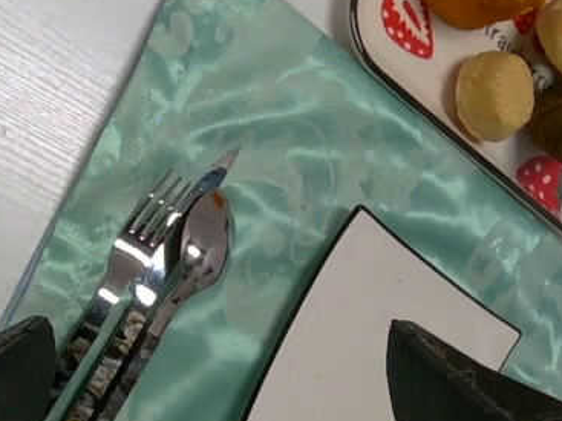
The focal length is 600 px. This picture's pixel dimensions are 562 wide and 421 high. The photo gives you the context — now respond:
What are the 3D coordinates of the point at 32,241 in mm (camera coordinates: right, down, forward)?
(-133, 16, 314)

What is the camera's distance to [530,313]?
0.548 metres

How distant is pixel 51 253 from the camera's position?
0.317 m

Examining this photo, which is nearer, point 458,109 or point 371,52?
point 371,52

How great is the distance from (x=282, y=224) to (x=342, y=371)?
0.115m

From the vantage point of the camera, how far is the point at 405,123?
1.474 feet

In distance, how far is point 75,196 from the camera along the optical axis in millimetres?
321

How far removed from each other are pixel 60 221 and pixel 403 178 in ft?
0.818

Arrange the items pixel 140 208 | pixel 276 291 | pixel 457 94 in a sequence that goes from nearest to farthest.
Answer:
1. pixel 140 208
2. pixel 276 291
3. pixel 457 94

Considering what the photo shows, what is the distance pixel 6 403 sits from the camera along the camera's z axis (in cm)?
11.4

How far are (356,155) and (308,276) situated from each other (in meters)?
0.091

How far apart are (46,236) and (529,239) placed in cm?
40.5

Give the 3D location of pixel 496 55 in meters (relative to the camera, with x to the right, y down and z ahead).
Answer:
(0.157, -0.112, 0.461)

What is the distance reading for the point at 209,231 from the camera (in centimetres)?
36.9

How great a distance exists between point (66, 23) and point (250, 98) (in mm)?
115

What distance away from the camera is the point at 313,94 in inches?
15.95

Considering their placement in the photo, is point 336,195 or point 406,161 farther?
point 406,161

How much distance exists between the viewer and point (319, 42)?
405 millimetres

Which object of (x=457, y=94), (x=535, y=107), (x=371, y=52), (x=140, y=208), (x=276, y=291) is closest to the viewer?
(x=140, y=208)

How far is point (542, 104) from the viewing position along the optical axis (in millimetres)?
505

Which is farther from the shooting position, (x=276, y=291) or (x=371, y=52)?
(x=371, y=52)

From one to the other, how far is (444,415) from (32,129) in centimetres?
27.5

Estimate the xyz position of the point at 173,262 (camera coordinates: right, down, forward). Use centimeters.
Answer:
(-6.4, 3.1, 35.5)
